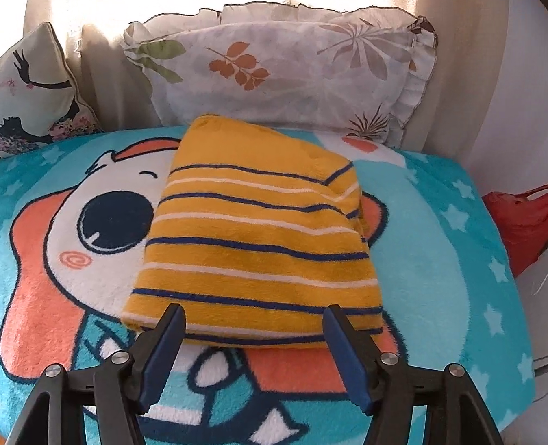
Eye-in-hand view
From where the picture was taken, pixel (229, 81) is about 318 mm away.
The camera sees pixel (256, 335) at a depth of 164 mm.
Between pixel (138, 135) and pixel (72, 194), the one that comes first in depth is pixel (72, 194).
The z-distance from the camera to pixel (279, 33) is 271 mm.
